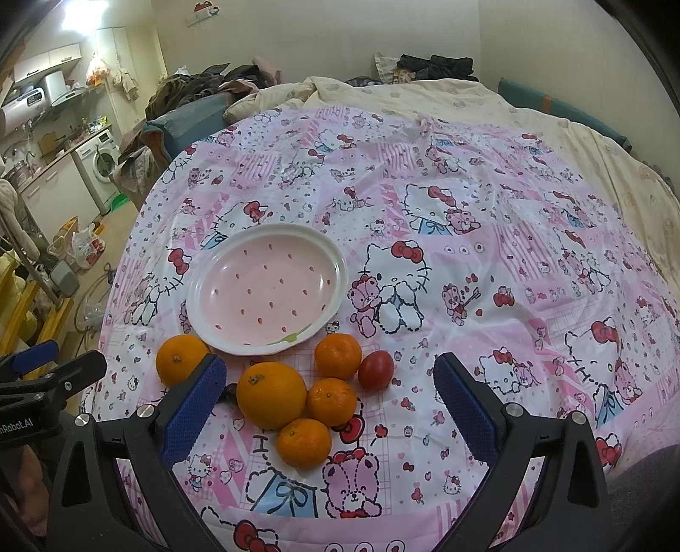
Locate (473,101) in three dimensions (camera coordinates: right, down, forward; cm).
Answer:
(63.1, -79.7, 81.7)

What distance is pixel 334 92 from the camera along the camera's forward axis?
0.775m

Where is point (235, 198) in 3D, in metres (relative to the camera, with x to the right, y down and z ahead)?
(-0.178, -0.160, 0.459)

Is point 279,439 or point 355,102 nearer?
point 279,439

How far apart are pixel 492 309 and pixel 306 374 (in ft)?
0.715

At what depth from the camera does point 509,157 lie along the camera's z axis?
48.4 centimetres

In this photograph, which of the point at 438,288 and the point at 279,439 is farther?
the point at 438,288

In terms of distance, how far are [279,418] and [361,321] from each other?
0.420ft

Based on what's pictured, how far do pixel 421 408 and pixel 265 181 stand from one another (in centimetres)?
48.2

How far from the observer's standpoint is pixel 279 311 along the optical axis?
298 millimetres

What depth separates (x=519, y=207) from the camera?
0.342 metres

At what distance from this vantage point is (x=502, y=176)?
0.424 meters

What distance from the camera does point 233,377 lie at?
0.242 meters

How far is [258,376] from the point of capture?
0.645 ft

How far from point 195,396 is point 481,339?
26.0cm

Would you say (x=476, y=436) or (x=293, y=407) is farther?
(x=293, y=407)

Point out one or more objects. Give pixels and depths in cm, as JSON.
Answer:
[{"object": "empty pink plate", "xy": [266, 291], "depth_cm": 32.0}]

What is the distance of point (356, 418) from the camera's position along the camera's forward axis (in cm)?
20.7
